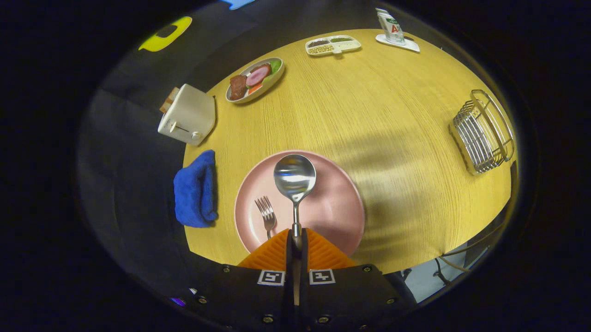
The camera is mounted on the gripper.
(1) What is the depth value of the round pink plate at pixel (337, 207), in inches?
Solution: 7.0 in
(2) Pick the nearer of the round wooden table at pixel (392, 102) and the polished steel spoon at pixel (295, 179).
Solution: the polished steel spoon
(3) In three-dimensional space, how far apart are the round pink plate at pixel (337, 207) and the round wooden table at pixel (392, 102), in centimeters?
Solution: 20.4 cm
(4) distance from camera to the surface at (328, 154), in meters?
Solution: 0.208 m
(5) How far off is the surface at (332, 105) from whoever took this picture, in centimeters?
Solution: 22.6 cm
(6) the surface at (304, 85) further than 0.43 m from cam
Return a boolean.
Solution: false
